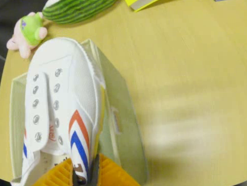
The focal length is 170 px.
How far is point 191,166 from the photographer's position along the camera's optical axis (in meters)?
0.297

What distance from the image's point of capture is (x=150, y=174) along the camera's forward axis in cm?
31.7

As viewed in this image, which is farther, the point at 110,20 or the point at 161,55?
the point at 110,20

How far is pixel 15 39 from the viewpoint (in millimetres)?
484

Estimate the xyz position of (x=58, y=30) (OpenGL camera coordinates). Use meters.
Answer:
(-0.236, 0.277, -0.552)

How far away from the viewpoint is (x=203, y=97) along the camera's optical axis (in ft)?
1.104

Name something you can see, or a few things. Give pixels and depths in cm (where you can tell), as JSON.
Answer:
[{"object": "clear storage box", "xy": [123, 119]}, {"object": "watermelon-slice plush", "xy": [83, 0], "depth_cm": 41.4}, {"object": "white shoe", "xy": [59, 104]}, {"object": "pale wooden table", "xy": [214, 84], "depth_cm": 33.7}, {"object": "small plush toy", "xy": [28, 34], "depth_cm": 47.7}]

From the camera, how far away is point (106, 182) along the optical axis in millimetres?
96

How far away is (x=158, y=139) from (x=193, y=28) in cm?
33.7

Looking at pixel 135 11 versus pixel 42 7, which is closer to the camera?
pixel 135 11

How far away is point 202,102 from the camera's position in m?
0.334

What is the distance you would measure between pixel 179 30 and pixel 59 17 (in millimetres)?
377

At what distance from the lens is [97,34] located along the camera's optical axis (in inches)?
18.98

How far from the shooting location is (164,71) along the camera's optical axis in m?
0.384

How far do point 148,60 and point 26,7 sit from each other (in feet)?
2.079

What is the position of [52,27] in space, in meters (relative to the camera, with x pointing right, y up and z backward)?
(-0.271, 0.307, -0.571)

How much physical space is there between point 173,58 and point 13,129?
1.257 feet

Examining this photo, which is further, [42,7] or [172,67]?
[42,7]
